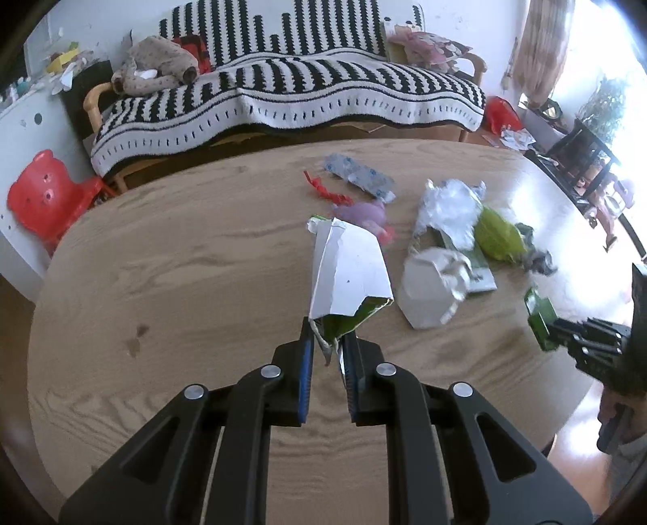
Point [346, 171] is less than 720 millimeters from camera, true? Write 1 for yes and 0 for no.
1
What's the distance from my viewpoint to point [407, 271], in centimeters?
21.0 centimeters.
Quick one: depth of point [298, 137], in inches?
31.5 inches.
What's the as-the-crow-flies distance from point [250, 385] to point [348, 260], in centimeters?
6.6 centimeters.
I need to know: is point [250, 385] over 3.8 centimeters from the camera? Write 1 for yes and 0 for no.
1
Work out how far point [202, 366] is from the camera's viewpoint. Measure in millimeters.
194 millimeters.
